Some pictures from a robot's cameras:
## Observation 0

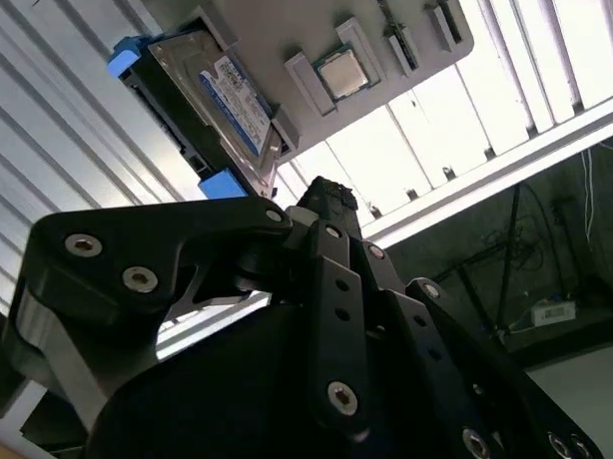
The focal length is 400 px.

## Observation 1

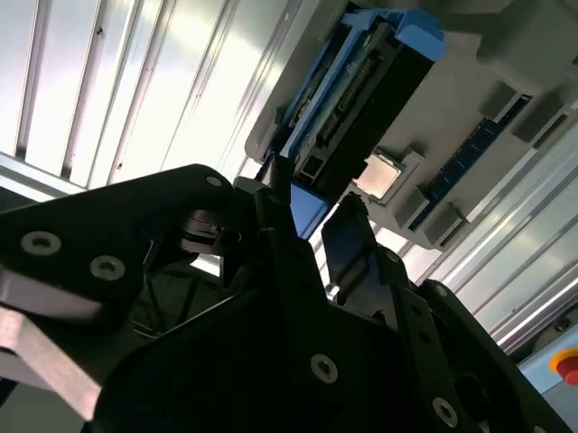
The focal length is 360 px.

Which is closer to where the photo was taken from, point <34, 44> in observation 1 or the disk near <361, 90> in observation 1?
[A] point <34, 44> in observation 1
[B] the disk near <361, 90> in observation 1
B
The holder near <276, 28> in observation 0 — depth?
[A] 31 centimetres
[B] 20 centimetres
A
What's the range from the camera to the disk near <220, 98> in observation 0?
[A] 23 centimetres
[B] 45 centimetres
A
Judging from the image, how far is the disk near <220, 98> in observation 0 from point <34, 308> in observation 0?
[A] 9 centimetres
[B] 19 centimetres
B
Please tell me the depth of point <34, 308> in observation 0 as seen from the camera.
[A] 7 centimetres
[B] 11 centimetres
A
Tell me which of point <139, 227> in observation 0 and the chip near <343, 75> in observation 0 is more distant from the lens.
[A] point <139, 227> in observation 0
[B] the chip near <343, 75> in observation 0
B
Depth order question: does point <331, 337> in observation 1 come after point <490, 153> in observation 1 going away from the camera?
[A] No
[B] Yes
A
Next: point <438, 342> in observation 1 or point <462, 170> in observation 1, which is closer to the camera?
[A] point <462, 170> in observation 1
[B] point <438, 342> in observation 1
B
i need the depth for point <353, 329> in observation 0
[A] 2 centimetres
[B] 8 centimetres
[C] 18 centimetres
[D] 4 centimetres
B
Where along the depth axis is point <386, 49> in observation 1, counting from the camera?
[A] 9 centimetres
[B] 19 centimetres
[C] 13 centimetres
C
